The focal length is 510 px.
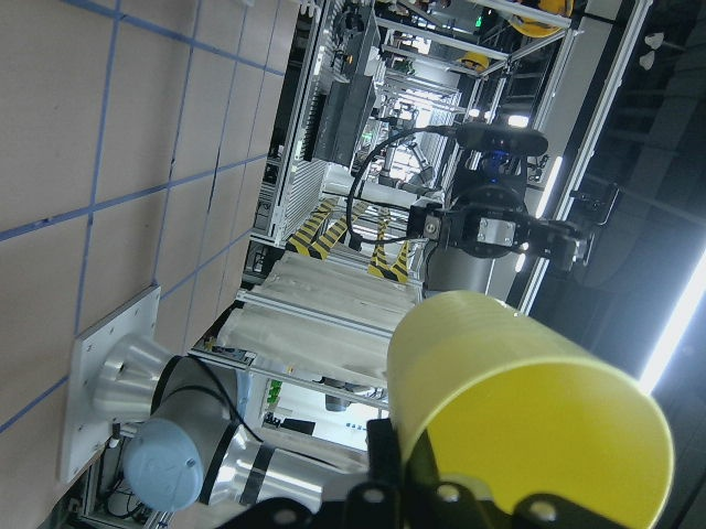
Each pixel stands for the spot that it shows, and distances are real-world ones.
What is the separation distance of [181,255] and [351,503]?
1024 millimetres

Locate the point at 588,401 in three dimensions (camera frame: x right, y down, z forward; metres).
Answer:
(0.076, 0.044, 0.167)

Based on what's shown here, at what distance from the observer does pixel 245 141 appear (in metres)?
1.310

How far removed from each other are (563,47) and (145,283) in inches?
76.93

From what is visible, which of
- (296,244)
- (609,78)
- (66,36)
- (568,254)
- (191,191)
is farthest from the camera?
(296,244)

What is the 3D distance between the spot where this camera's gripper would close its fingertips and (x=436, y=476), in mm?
39

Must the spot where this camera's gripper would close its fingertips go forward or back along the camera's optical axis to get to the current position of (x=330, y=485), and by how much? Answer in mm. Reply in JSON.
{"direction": "back", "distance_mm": 32}

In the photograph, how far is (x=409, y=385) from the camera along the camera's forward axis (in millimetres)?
145

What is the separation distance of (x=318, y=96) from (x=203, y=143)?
52.50 inches

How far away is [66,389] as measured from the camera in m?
0.740

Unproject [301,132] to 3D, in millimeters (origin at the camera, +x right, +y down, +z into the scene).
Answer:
(-230, -567, 2166)

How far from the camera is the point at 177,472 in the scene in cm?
68.2

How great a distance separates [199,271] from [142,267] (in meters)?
0.331

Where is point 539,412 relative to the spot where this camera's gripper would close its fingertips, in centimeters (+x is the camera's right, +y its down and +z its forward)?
(5.4, -0.5, 2.4)

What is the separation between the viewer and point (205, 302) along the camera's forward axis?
135.6cm

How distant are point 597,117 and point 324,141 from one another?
46.88 inches

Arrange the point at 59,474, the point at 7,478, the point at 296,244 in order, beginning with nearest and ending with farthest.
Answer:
the point at 7,478 < the point at 59,474 < the point at 296,244

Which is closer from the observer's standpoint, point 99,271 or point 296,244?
point 99,271

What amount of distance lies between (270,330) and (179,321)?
62.78 inches

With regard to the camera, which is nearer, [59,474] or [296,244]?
[59,474]

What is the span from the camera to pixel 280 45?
1.383 meters

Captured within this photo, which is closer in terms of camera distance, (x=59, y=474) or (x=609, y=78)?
(x=59, y=474)

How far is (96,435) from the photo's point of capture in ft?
2.870

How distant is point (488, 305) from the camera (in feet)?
0.581

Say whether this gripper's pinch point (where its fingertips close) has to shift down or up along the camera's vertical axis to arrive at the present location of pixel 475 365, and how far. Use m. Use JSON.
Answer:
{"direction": "up", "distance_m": 0.032}

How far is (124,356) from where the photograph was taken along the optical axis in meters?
0.839

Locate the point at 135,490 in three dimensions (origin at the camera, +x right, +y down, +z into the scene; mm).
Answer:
(-300, 305, 693)
